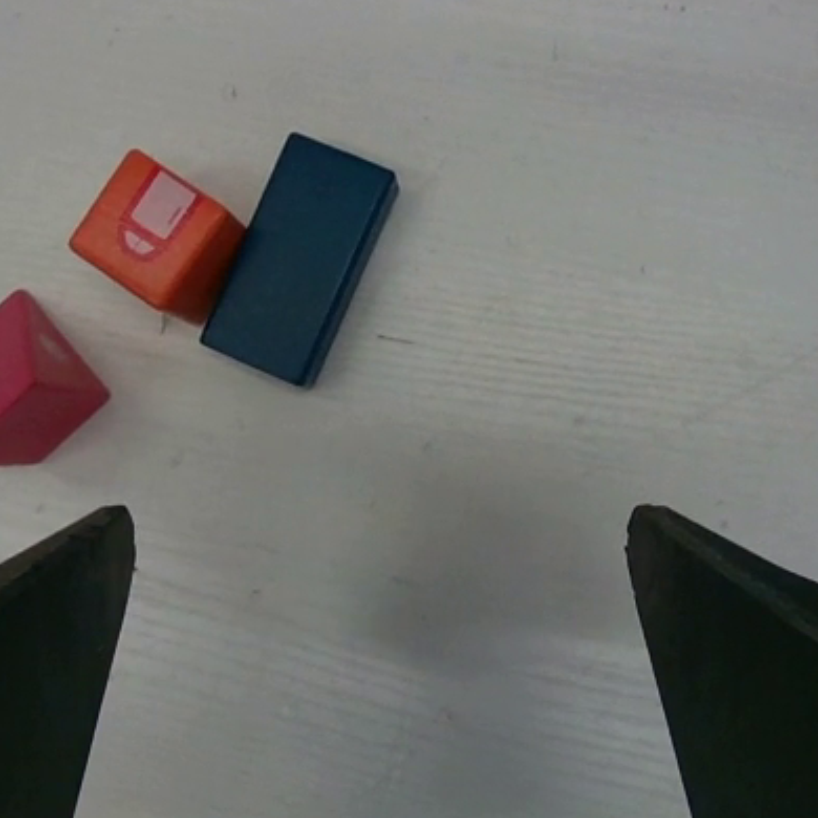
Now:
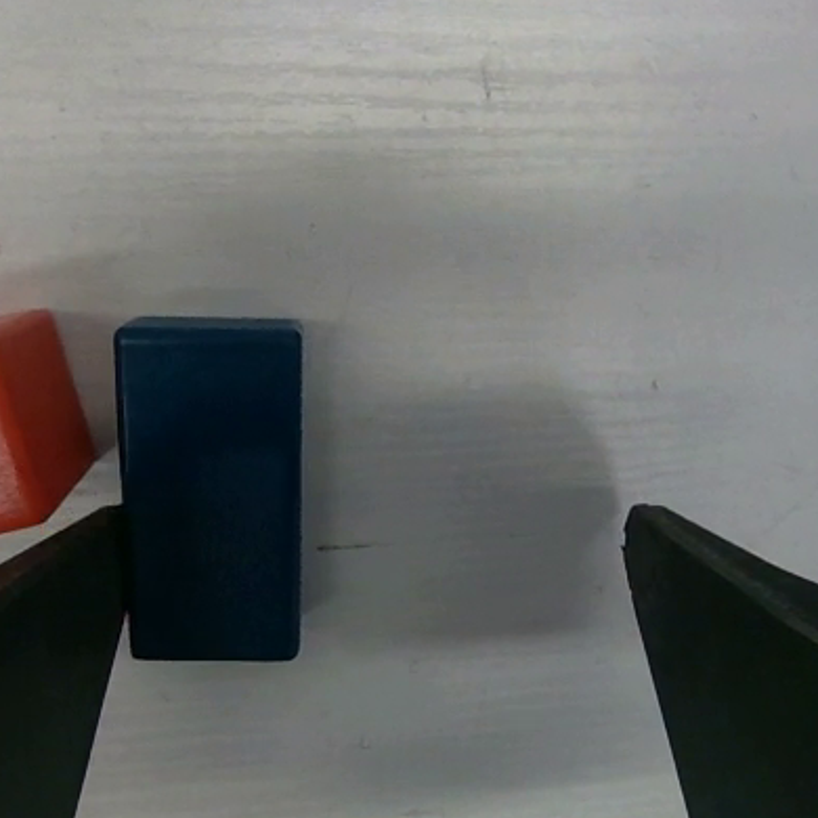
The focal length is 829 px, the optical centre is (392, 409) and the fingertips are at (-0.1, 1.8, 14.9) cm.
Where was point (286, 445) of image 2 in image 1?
[359, 232]
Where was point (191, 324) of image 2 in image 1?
[333, 154]
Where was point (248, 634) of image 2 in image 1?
[283, 355]
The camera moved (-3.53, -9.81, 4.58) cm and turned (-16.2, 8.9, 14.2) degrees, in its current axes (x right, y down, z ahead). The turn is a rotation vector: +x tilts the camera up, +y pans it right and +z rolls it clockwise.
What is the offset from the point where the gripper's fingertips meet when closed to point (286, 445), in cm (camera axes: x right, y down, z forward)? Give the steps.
Match in image 1: (359, 232)
Lens distortion: small
Corrected for the turn = (359, 232) rotated by (16.2, -8.9, -14.2) degrees = (137, -9)
Disparity in y = -9 - 445 = -454 px
Pixels from centre = -9 - 409 = -418 px
Depth = (focal length * move down - pixels from centre * move ahead) / disparity = (829 * (-9.81) - (-418) * 4.58) / (-454) = (-8132.49 - (-1914.44)) / (-454) = -6218.05 / (-454) = 13.7 cm
Right of the camera = (x - centre x) * depth / focal length = (286 - 392) * 13.7 / 829 = -1.8 cm
Down from the camera = (y - centre y) * depth / focal length = (445 - 409) * 13.7 / 829 = 0.6 cm
Offset = (right, down, depth) - fingertips = (-1.8, 0.6, 13.7) - (-0.1, 1.8, 14.9) = (-1.7, -1.2, -1.2) cm
Between the fingers? maybe
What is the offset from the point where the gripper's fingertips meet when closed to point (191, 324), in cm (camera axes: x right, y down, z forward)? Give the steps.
Match in image 1: (333, 154)
Lens distortion: small
Corrected for the turn = (333, 154) rotated by (16.2, -8.9, -14.2) degrees = (79, -102)
Disparity in y = -102 - 324 = -426 px
Pixels from centre = -102 - 409 = -511 px
Depth = (focal length * move down - pixels from centre * move ahead) / disparity = (829 * (-9.81) - (-511) * 4.58) / (-426) = (-8132.49 - (-2340.38)) / (-426) = -5792.11 / (-426) = 13.6 cm
Right of the camera = (x - centre x) * depth / focal length = (191 - 392) * 13.6 / 829 = -3.3 cm
Down from the camera = (y - centre y) * depth / focal length = (324 - 409) * 13.6 / 829 = -1.4 cm
Offset = (right, down, depth) - fingertips = (-3.3, -1.4, 13.6) - (-0.1, 1.8, 14.9) = (-3.2, -3.2, -1.3) cm
Between the fingers? no
